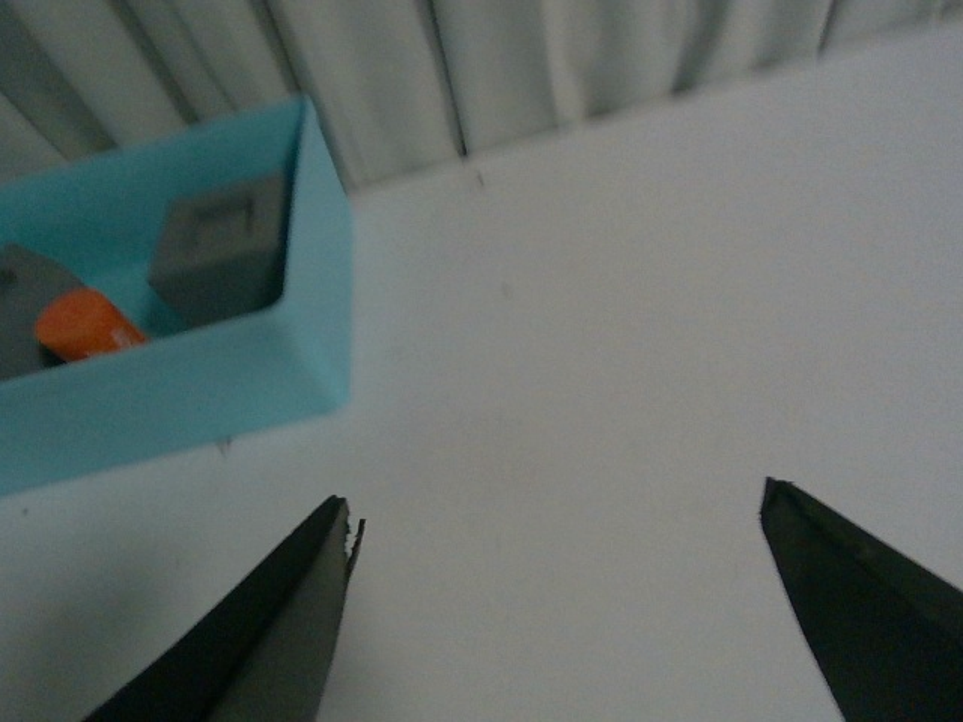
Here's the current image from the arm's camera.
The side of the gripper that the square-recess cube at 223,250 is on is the left.
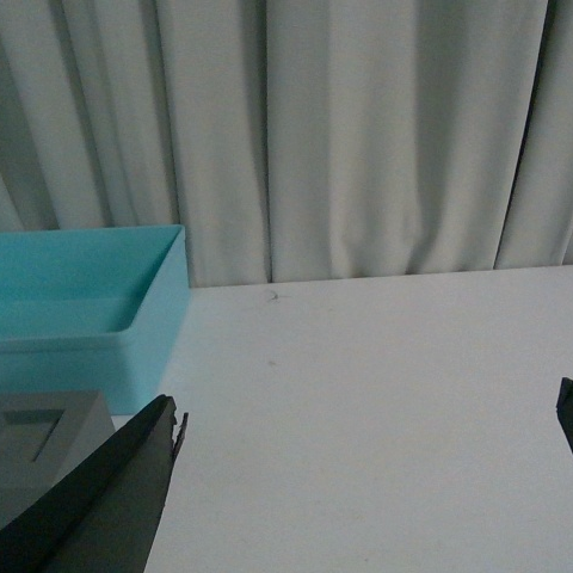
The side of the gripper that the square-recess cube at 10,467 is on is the left.
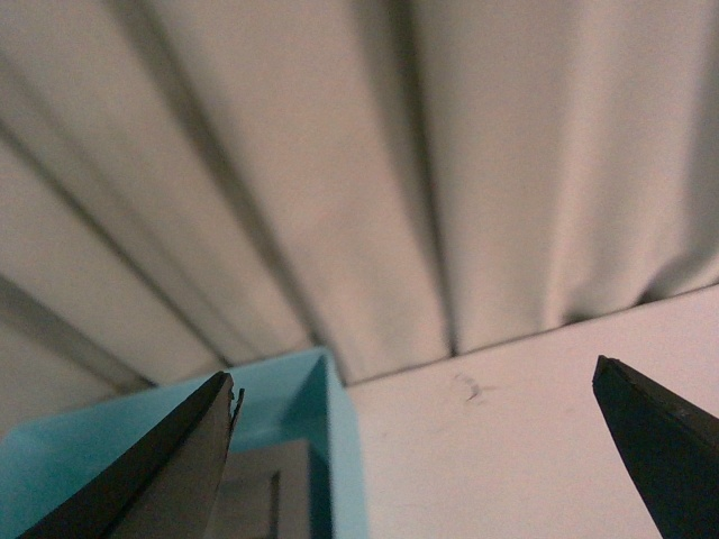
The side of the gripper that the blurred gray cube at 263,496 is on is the left.
